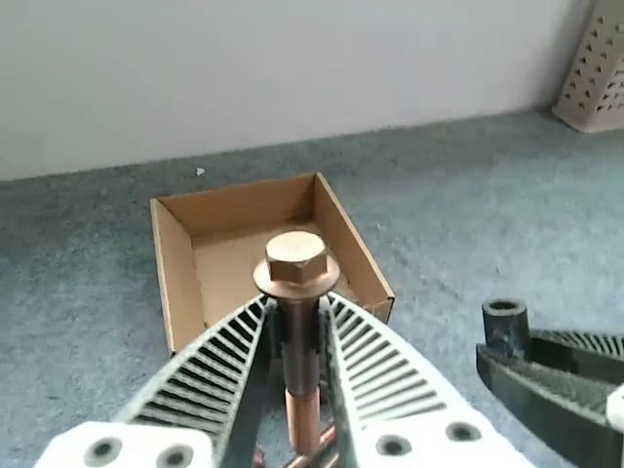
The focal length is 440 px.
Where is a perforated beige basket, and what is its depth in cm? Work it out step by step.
Position in the image: (598, 74)
Edge pixels: (587, 24), (587, 132)
Apparent span = 132 - 24 = 108 px
Actual span: about 13.3 cm
Distance from the camera = focal length * actual span / apparent span = 440 * 13.3 / 108 = 54.2 cm
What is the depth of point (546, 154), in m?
0.55
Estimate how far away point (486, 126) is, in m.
0.59
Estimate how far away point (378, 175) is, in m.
0.49
